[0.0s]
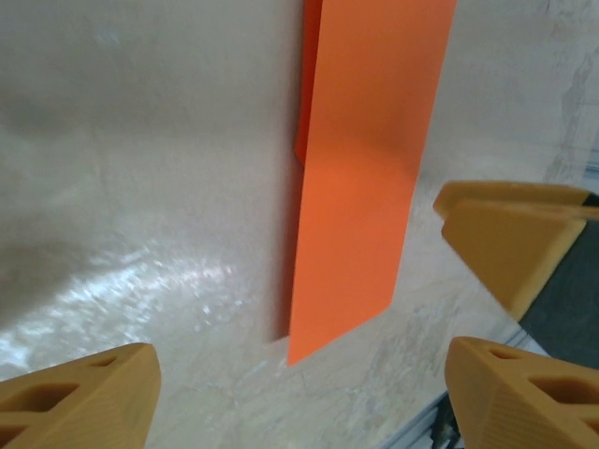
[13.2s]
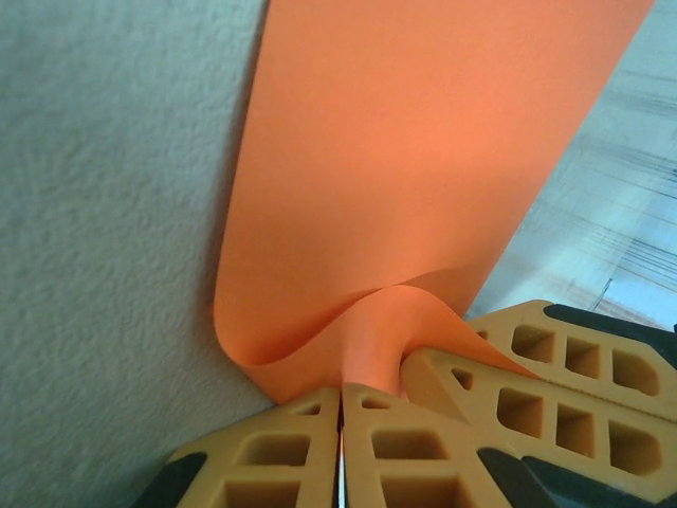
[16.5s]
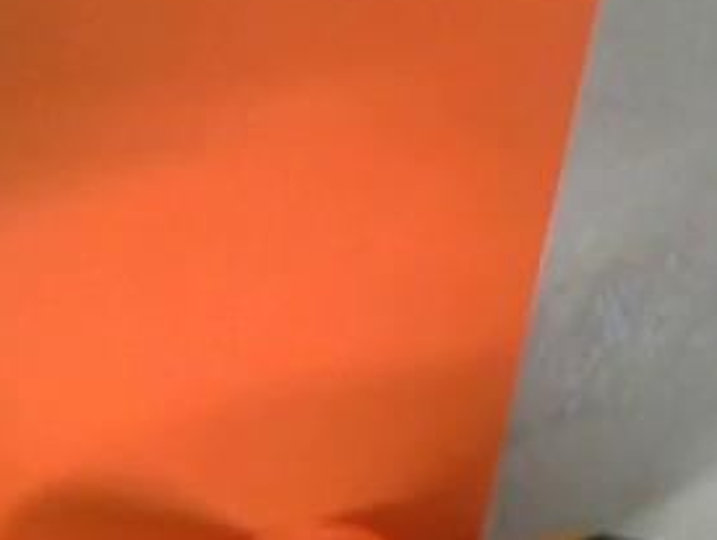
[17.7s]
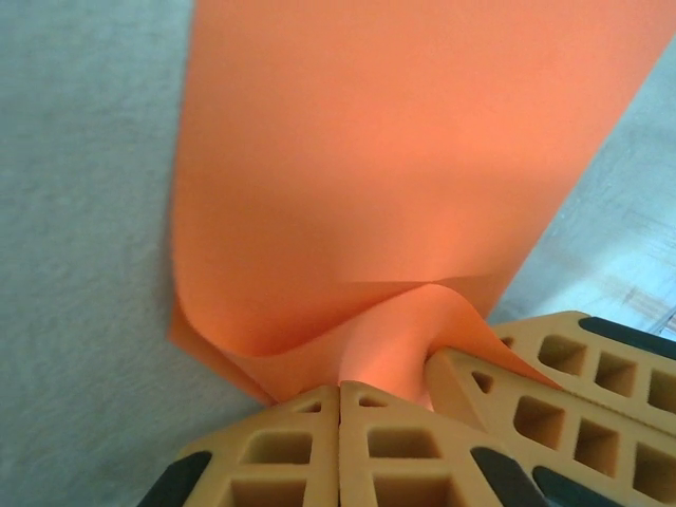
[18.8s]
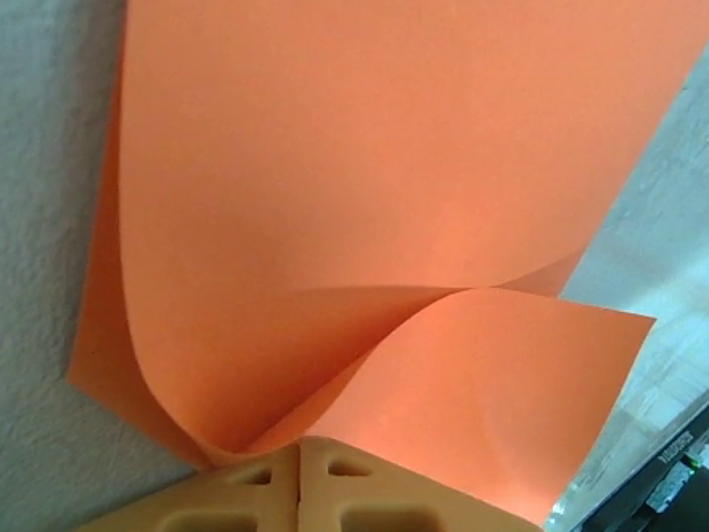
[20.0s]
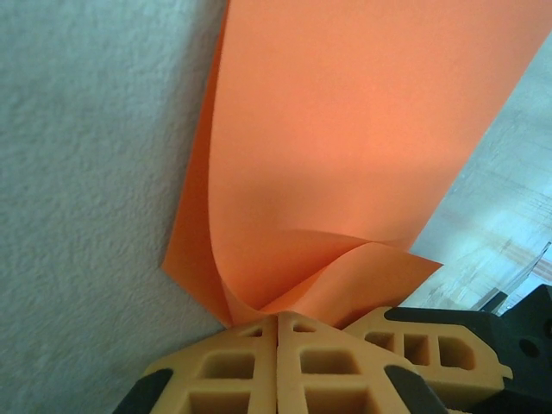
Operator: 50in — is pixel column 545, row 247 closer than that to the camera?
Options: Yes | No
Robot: Yes
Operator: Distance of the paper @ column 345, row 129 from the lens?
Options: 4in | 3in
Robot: 3in
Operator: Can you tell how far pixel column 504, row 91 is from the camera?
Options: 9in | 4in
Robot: 4in
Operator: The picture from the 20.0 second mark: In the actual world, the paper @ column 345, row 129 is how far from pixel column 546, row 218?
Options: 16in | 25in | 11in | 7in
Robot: 16in
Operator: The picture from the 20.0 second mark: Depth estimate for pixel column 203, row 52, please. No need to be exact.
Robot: 2in
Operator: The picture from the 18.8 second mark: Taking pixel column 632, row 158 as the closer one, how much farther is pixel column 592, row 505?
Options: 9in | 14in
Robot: 9in
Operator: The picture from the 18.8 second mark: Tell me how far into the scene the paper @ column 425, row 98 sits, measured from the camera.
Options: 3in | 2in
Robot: 3in
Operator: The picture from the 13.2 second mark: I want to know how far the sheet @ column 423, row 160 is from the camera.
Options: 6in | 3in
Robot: 3in
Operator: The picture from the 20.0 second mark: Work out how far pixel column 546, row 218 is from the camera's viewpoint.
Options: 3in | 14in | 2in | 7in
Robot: 14in
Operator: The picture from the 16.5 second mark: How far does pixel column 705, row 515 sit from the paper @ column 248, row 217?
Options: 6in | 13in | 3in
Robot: 6in
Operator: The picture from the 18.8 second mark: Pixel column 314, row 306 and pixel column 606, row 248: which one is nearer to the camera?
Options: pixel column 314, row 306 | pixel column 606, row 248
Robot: pixel column 314, row 306
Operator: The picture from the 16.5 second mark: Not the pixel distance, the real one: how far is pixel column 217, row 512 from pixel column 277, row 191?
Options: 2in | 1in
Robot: 2in
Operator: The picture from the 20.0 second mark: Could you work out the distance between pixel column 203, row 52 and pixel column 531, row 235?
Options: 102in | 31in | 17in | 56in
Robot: 17in
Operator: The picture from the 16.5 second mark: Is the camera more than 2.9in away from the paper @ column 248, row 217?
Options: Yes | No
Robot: Yes
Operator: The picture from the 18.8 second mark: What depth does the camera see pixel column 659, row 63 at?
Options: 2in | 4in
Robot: 4in
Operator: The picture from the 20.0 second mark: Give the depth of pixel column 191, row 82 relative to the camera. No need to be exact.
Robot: 2in
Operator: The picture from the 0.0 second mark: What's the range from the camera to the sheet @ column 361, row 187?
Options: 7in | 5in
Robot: 7in
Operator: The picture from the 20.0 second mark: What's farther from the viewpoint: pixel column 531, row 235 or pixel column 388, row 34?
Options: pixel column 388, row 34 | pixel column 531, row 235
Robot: pixel column 531, row 235
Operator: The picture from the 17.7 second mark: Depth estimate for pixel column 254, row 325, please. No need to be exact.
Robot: 3in
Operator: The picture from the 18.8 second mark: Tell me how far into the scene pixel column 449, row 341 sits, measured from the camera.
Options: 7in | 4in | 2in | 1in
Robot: 4in
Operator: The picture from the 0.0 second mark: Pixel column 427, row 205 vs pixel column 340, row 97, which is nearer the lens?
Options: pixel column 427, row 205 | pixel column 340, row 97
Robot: pixel column 340, row 97
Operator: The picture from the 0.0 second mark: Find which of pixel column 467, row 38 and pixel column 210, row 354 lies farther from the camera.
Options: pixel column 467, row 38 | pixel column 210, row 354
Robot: pixel column 467, row 38
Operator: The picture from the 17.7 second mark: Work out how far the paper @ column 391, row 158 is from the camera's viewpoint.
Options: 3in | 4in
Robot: 3in
